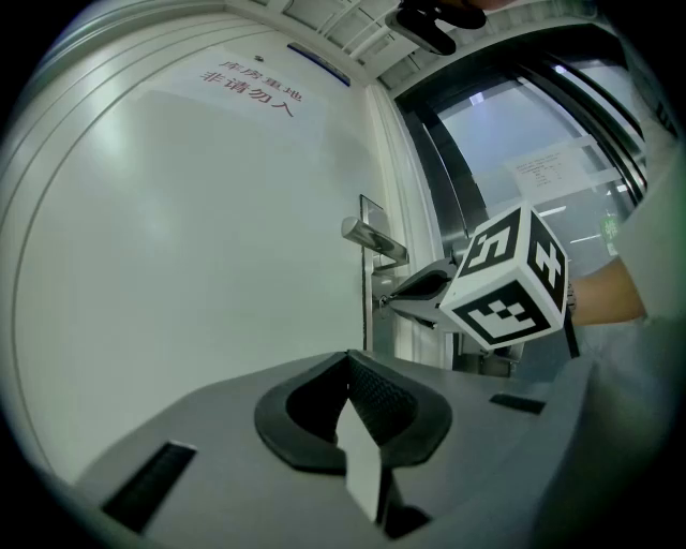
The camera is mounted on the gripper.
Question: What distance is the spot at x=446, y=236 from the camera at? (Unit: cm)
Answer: Close to 51.6 centimeters.

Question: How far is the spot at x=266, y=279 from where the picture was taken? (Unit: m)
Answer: 0.155 meters from the camera.

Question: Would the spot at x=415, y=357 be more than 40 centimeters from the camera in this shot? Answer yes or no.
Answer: no

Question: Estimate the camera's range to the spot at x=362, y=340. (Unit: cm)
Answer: That's 22.3 centimeters.

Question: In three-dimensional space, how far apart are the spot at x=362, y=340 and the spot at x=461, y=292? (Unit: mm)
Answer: Roughly 162 millimeters.

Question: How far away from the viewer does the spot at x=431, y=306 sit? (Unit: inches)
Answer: Estimated at 6.2 inches.

